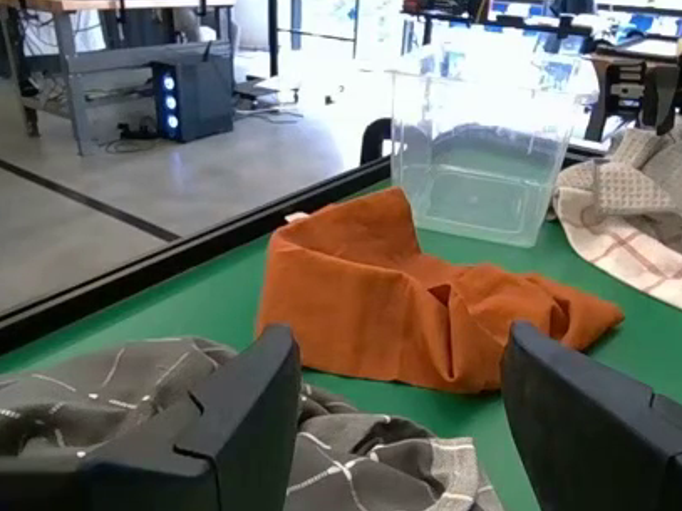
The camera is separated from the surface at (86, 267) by 2.02 meters.
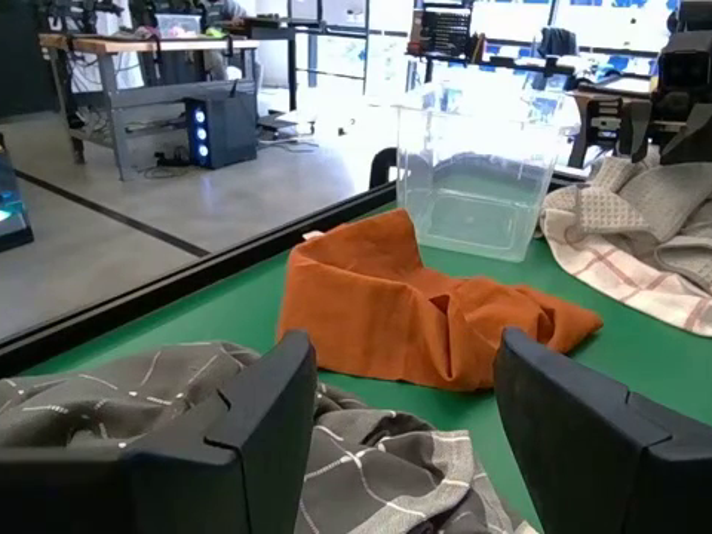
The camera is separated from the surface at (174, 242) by 2.35 meters.
